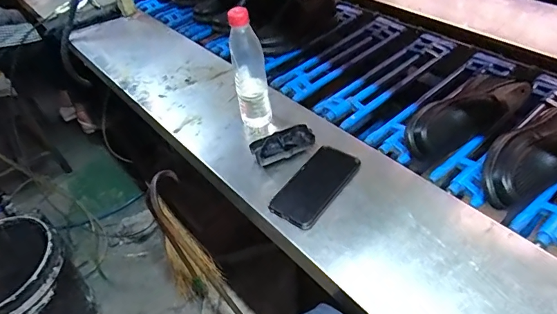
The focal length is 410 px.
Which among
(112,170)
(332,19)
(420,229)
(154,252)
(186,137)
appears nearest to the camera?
(420,229)

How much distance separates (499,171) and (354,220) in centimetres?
24.9

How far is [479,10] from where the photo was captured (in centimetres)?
107.4

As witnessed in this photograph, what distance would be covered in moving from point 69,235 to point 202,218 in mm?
564

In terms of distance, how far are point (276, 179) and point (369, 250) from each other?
7.78 inches

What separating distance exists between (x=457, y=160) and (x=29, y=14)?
1.87 metres

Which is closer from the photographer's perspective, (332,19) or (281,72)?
(281,72)

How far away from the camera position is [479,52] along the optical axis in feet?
3.15

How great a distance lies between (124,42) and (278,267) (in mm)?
924

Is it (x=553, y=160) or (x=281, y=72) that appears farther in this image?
(x=281, y=72)

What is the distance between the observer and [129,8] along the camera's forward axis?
1.24 meters

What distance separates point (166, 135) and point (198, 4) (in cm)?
62.9

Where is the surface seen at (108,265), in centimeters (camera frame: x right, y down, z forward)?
(-60.2, 38.2, 143.7)

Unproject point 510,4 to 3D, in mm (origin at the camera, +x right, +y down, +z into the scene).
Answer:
(601, -395, 1055)

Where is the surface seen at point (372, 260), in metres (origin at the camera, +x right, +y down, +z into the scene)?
(0.130, 0.143, 0.563)

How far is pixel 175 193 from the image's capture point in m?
1.62

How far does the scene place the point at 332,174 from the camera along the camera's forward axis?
0.67m

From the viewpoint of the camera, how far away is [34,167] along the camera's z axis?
1.79 m

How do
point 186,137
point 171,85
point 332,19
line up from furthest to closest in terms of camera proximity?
point 332,19, point 171,85, point 186,137

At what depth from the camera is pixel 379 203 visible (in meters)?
0.63

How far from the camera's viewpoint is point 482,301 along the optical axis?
504mm

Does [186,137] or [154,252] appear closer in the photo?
[186,137]

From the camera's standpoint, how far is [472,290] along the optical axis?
51.4 centimetres
